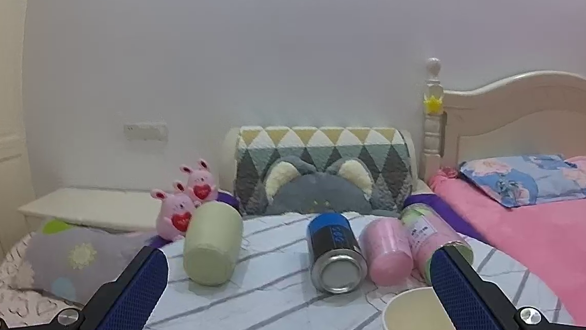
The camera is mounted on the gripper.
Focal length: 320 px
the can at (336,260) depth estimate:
334 mm
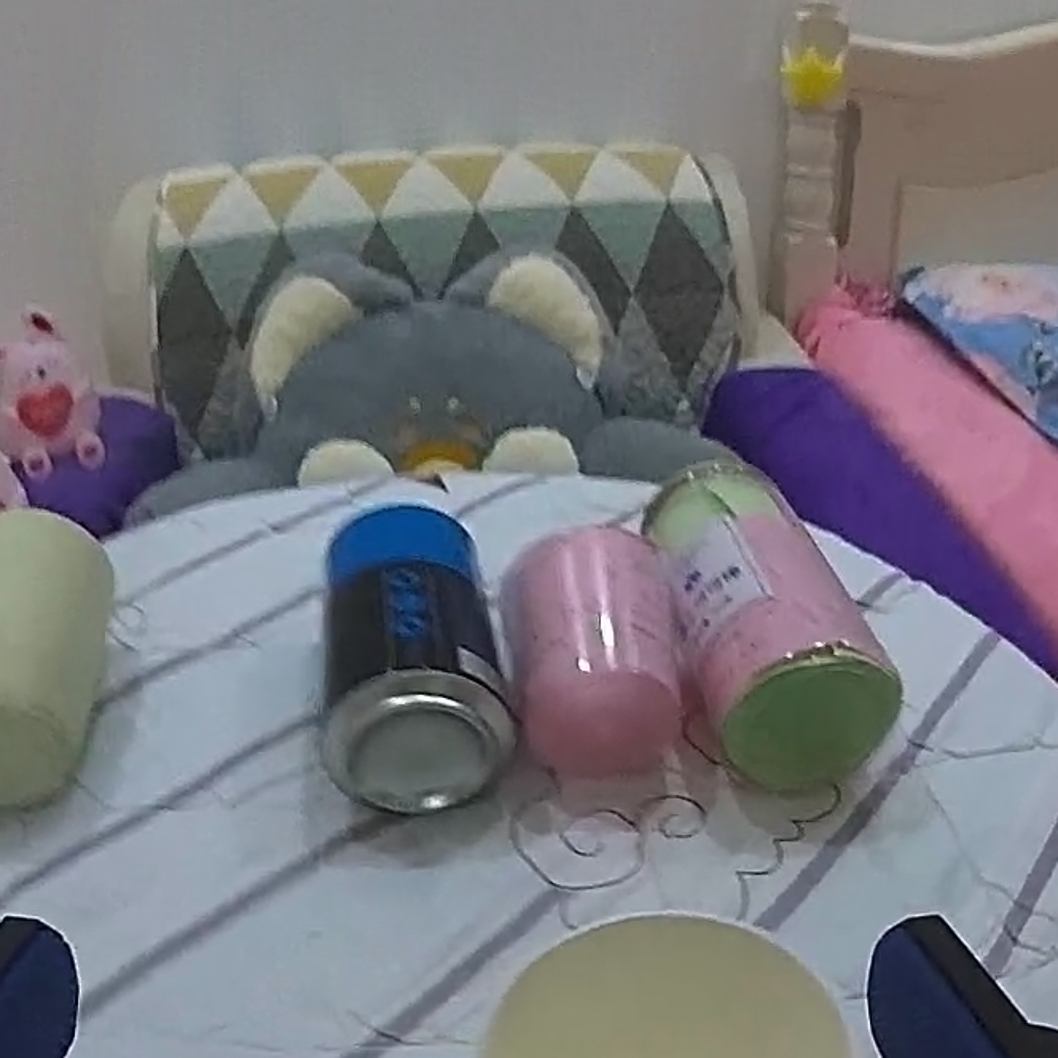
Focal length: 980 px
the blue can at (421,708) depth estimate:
306 mm
